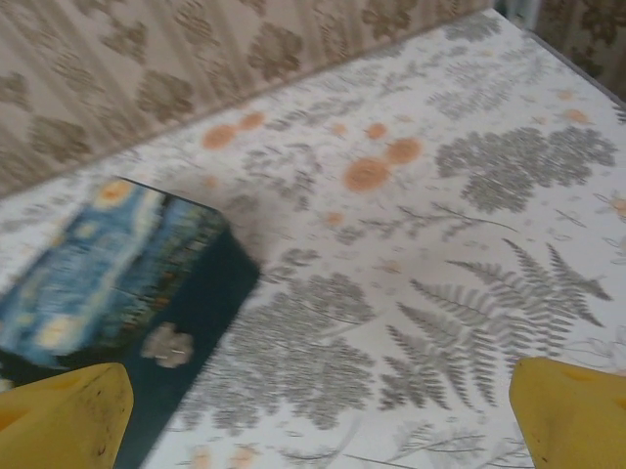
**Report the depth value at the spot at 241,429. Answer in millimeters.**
Around 244 mm.

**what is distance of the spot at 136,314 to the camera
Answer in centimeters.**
Around 22 cm.

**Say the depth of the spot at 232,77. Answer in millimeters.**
Around 456 mm.

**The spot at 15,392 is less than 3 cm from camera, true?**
No.

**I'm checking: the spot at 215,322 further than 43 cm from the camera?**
No.

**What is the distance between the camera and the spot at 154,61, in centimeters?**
Around 42 cm.

